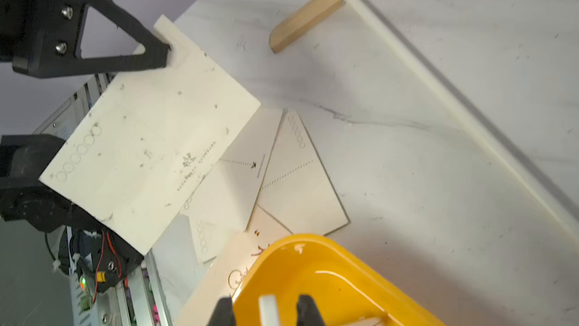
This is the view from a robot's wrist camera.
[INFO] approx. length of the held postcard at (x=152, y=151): 143mm
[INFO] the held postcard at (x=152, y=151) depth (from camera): 233mm
